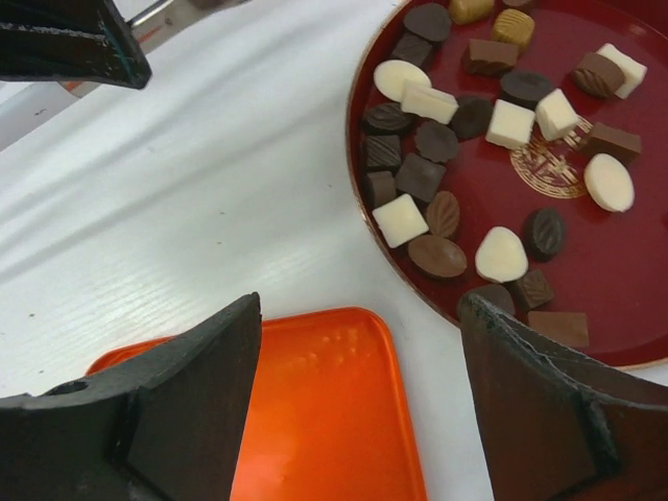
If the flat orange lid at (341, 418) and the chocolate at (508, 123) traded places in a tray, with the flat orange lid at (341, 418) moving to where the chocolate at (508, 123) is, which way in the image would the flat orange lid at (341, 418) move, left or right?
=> Right.
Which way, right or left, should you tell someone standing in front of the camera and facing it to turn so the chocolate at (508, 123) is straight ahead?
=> Left.
